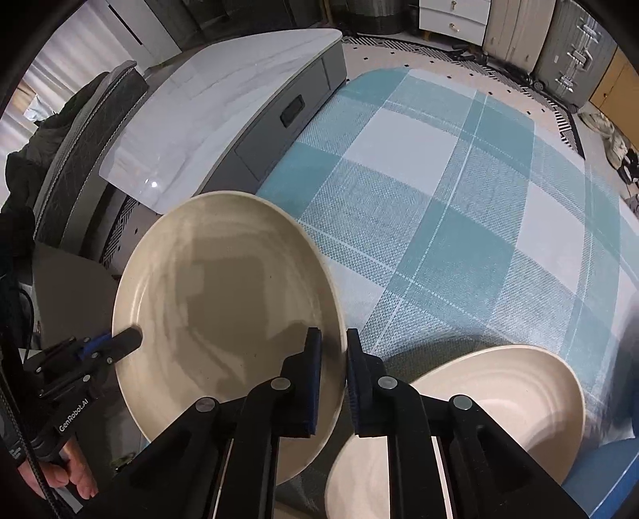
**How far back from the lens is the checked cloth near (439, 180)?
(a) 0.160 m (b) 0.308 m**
a

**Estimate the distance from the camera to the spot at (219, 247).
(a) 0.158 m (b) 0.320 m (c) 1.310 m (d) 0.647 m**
a

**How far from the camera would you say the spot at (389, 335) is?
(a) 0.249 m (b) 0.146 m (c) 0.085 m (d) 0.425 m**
b

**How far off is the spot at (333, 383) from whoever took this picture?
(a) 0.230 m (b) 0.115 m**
b

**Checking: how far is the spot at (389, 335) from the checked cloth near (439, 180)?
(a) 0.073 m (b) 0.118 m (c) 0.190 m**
b

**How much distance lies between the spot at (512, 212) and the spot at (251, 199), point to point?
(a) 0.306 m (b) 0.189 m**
b

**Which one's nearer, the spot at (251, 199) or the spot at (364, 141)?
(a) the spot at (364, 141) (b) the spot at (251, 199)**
b

